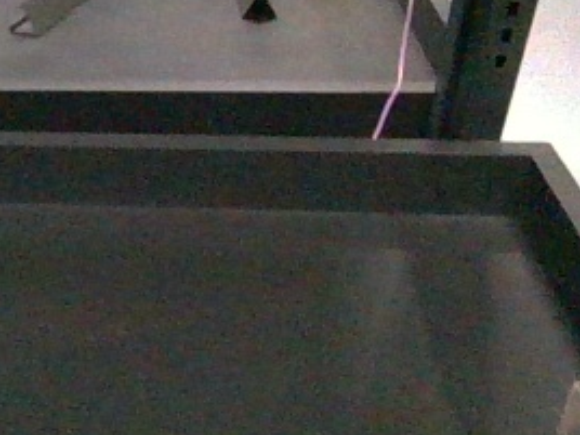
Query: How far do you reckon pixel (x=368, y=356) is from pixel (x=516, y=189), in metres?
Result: Estimated: 0.260 m.
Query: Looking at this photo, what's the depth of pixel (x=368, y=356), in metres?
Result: That's 0.706 m.
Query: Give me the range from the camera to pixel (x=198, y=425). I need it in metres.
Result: I'd estimate 0.614 m.
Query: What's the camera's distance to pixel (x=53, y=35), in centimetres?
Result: 116.8 cm, roughly.
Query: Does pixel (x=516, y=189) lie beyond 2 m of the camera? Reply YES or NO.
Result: NO
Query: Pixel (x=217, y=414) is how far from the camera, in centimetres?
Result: 62.6 cm.
